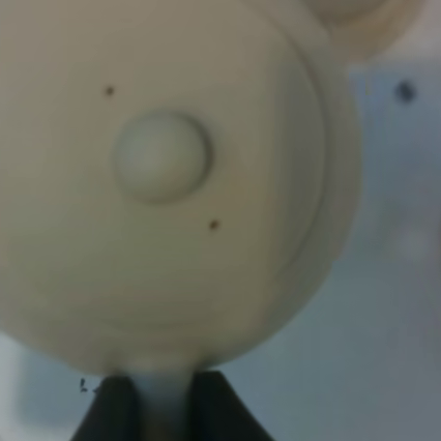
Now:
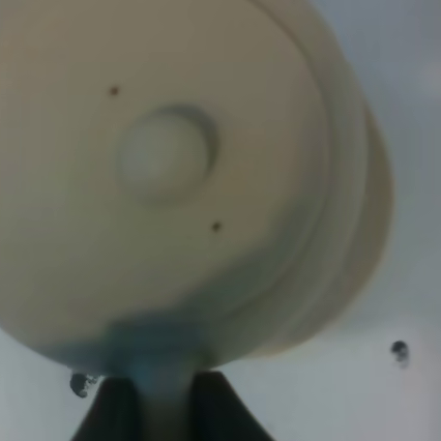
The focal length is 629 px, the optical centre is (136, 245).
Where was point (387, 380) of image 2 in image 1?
out of view
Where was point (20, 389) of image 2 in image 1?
out of view
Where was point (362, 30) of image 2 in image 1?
out of view
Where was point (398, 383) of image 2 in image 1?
out of view
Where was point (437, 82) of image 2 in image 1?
out of view
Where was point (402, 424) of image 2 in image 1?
out of view
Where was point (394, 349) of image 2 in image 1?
out of view
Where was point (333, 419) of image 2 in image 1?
out of view
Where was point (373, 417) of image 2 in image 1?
out of view
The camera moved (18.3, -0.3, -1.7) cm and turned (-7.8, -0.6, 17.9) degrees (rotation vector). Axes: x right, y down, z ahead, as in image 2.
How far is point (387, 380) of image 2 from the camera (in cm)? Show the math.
In image 1: out of view, so can't triangulate
Estimated depth ~ 22.2 cm
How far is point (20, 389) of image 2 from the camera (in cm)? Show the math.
In image 1: out of view, so can't triangulate
Estimated depth ~ 21.8 cm
